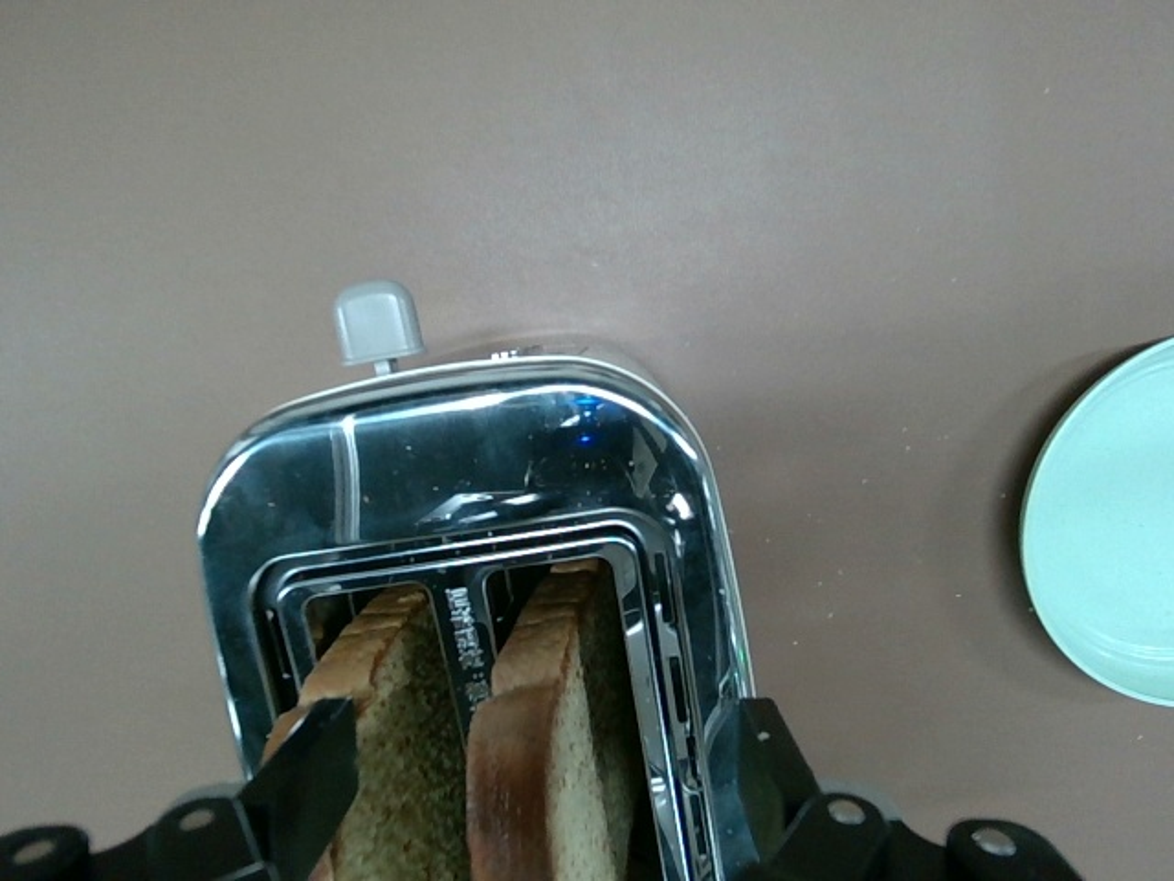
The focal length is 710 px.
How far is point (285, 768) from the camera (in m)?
0.122
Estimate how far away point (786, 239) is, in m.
0.355
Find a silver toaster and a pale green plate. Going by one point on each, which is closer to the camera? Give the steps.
Silver toaster: pixel (477, 441), depth ≈ 19.0 cm
Pale green plate: pixel (1112, 524), depth ≈ 37.0 cm
Compare the depths: 19.0 < 37.0
Closer to the camera: silver toaster
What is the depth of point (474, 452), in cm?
19.0
